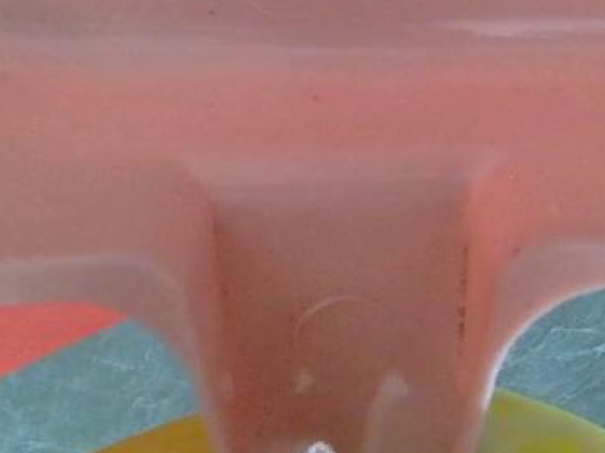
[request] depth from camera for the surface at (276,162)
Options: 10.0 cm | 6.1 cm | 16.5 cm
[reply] 6.1 cm
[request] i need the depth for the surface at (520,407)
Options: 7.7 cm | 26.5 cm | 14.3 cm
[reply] 7.7 cm
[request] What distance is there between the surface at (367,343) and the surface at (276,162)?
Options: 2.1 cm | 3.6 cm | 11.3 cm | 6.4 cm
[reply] 2.1 cm
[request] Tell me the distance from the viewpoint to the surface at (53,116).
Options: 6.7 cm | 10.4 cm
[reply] 6.7 cm
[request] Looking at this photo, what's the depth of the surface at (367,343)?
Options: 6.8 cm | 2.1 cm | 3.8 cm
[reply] 6.8 cm
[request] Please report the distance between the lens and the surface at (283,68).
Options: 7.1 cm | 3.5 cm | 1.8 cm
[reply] 7.1 cm
